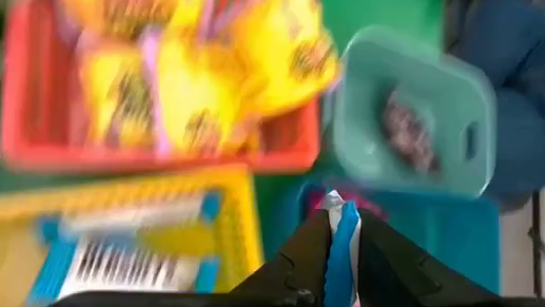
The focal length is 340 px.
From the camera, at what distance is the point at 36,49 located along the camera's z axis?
0.174 m

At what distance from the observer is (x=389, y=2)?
330mm

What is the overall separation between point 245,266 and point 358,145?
5.85 inches

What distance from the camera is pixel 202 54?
9.12 inches

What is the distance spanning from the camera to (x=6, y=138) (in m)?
0.152

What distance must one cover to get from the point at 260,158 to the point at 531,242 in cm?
202.3

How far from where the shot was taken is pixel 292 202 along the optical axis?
194 millimetres

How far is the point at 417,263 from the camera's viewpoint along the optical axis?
6.5cm

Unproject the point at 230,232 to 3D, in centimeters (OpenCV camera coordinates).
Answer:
(-2.5, 4.8, 20.8)

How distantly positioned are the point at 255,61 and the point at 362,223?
0.505 ft

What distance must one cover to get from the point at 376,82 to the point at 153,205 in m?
0.206

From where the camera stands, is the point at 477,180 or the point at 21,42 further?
the point at 477,180

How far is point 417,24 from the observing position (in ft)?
1.124

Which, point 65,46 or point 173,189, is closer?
point 173,189

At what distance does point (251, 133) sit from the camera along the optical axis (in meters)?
0.242

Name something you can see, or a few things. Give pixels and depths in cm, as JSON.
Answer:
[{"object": "blue-white candy", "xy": [341, 257], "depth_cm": 8.2}, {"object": "yellow tray", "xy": [22, 231], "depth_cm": 19.5}]

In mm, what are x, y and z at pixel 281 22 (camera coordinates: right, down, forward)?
(6, -76, 201)

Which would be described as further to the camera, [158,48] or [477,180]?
[477,180]
